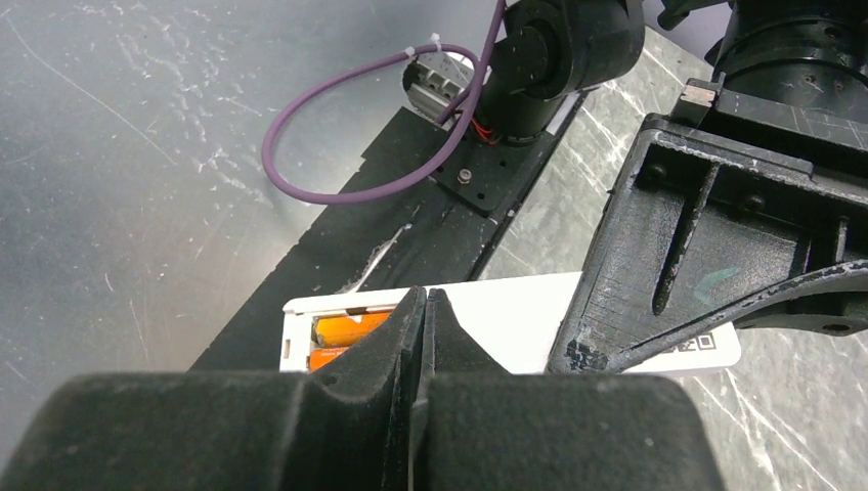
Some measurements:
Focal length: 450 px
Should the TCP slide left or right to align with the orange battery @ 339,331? Easy: left.
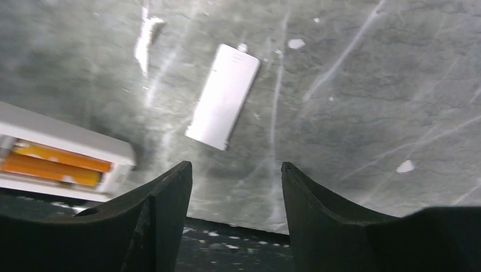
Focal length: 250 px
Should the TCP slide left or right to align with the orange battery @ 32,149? Easy: left.
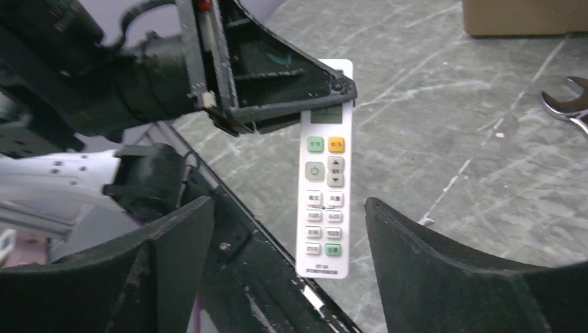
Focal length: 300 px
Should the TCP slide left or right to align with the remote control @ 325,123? Easy: right.
